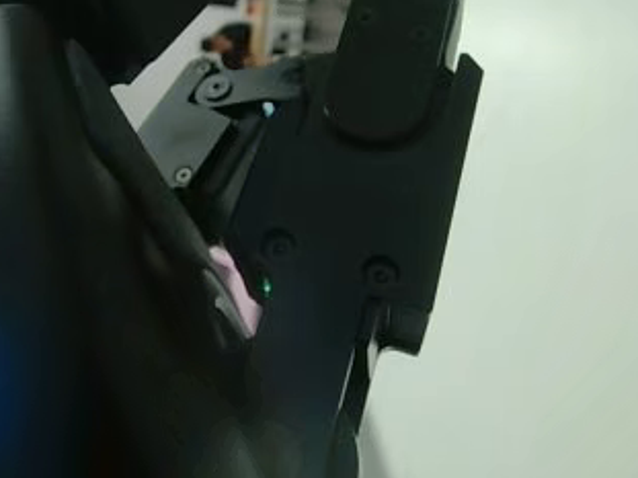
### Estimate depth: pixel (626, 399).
Around 13.1 in.

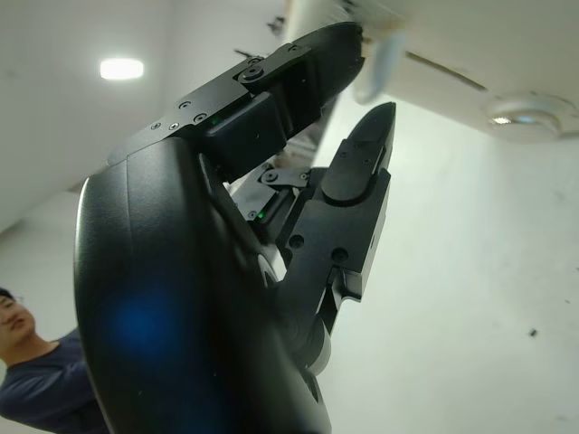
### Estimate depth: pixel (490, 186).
Around 7.3 in.

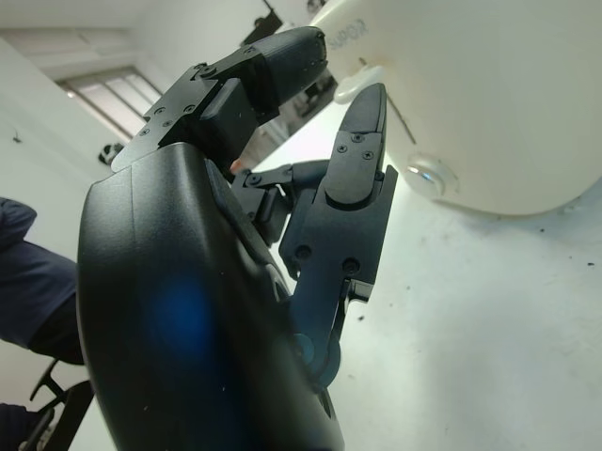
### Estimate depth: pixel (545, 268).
Around 5.8 in.

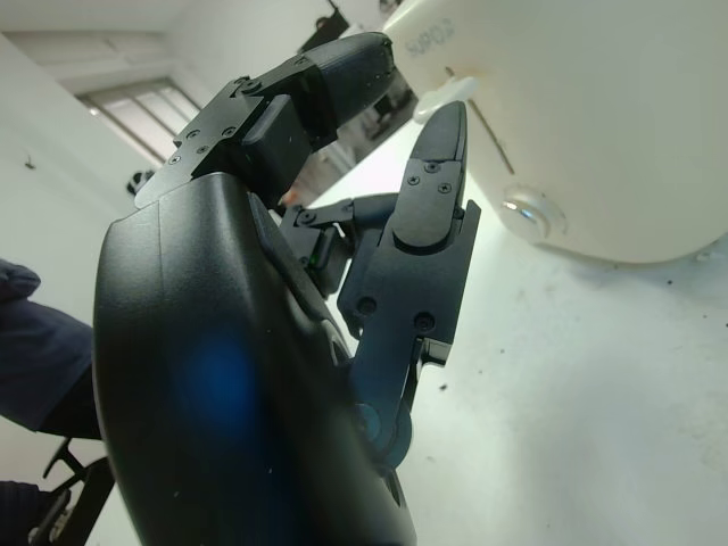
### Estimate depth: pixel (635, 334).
Around 6.0 in.

